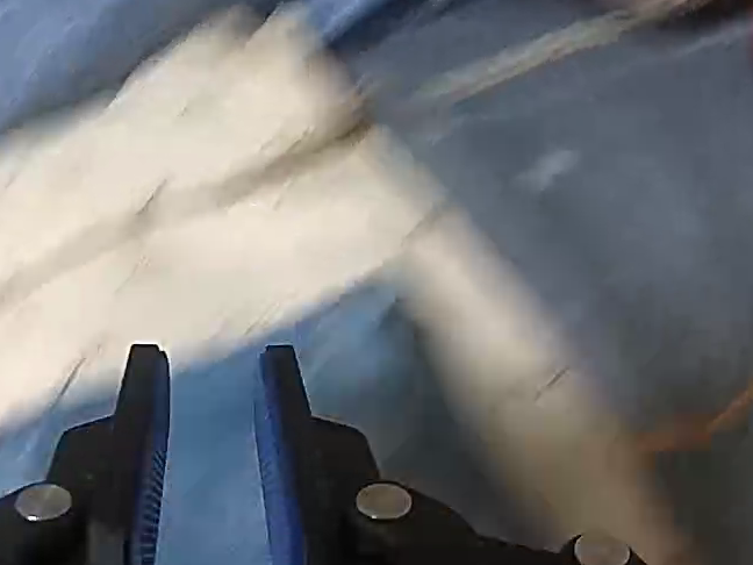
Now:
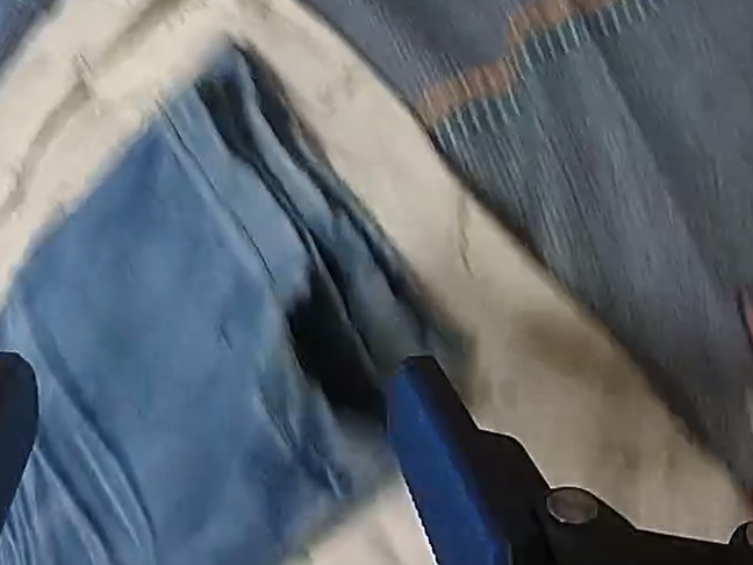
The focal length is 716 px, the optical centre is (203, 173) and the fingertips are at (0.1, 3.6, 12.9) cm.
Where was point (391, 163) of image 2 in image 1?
[585, 471]
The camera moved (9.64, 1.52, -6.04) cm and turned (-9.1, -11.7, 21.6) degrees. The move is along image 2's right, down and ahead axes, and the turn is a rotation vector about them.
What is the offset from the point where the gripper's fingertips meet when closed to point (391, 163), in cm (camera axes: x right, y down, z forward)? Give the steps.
Match in image 1: (585, 471)
Lens distortion: too large to triangulate
Depth by eye ≈ 19.6 cm
Right of the camera ≈ 5.3 cm
Down from the camera ≈ -0.3 cm
From the fingertips = (right, down, depth) − fingertips = (5.3, -0.3, 19.6) − (0.1, 3.6, 12.9) = (5.2, -3.9, 6.7) cm
If I closed now, would that point be between the fingertips? no
